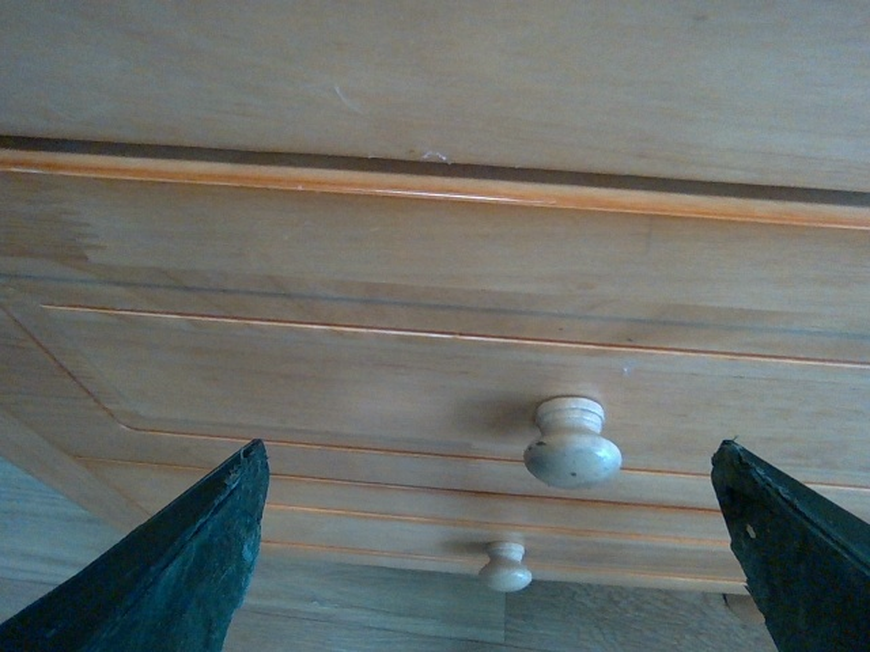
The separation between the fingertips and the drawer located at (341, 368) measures 0.05 meters.
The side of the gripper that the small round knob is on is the right.
